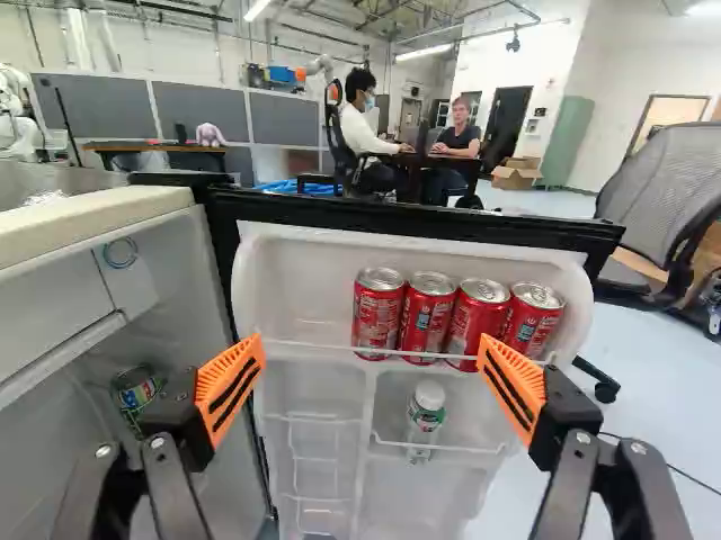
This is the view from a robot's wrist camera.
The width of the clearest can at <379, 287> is 5 cm.
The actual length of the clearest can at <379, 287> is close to 9 cm.
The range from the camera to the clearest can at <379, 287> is 28 cm.
